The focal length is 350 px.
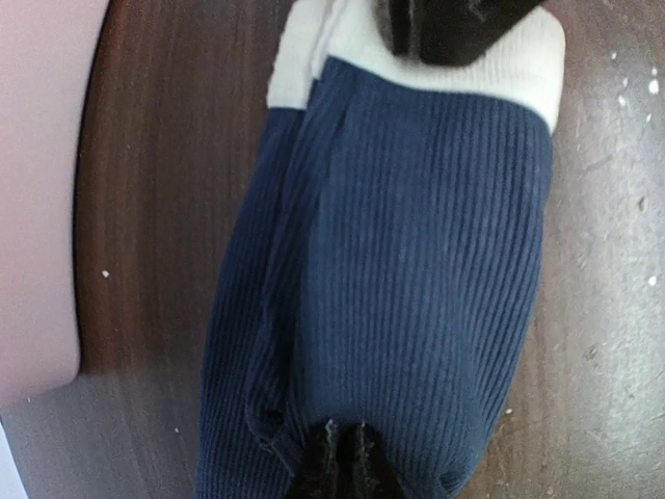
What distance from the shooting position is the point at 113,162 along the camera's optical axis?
0.458 feet

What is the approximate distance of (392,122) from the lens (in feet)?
0.271

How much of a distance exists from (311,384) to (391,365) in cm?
2.4

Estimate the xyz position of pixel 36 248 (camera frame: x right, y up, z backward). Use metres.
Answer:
(-0.144, 0.005, -0.122)

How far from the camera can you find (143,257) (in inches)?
5.15

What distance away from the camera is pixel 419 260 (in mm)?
81

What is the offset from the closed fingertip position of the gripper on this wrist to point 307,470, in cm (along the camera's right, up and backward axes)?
(-0.9, 0.6, 2.5)

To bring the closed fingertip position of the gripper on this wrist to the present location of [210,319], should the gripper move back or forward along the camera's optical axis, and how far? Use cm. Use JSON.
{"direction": "forward", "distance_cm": 1.8}

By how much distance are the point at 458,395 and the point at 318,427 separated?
0.039 metres

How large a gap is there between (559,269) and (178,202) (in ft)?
0.434

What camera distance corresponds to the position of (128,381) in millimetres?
137

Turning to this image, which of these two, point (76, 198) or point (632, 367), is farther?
point (76, 198)

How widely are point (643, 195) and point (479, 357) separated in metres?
0.069

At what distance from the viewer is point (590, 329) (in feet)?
0.264

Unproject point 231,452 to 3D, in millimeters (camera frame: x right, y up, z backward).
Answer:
(-39, -67, -106)

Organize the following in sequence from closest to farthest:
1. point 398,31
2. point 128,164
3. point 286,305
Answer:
point 398,31 → point 286,305 → point 128,164

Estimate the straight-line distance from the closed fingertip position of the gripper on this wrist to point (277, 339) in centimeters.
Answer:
3.6

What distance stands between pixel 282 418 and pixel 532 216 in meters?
0.088

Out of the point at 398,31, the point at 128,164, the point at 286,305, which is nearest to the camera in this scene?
the point at 398,31

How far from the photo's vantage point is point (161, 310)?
0.128 m

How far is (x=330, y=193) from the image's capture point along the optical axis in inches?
3.47

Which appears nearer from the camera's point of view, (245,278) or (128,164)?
(245,278)

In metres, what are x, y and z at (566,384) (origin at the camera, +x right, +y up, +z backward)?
(0.065, -0.036, -0.082)

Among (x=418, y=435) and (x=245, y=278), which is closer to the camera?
(x=418, y=435)

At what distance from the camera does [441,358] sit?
0.080 m

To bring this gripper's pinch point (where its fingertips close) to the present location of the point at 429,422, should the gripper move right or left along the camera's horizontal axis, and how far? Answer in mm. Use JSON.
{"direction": "right", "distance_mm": 21}

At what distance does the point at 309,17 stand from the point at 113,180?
0.114 meters
